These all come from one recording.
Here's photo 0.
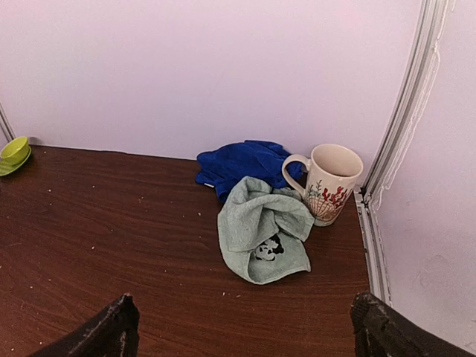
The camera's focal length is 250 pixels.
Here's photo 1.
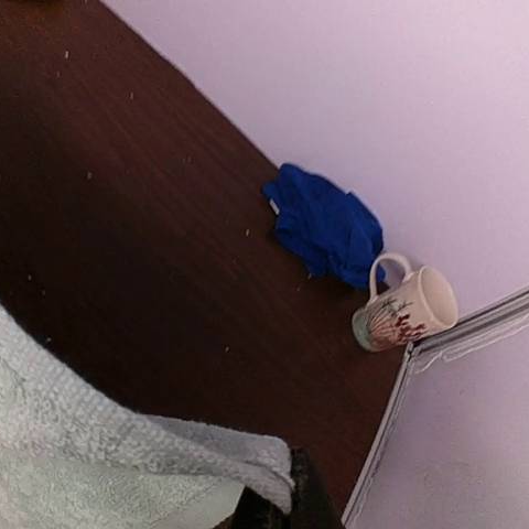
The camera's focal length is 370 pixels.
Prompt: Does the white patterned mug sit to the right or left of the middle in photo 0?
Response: right

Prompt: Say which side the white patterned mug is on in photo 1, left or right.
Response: right

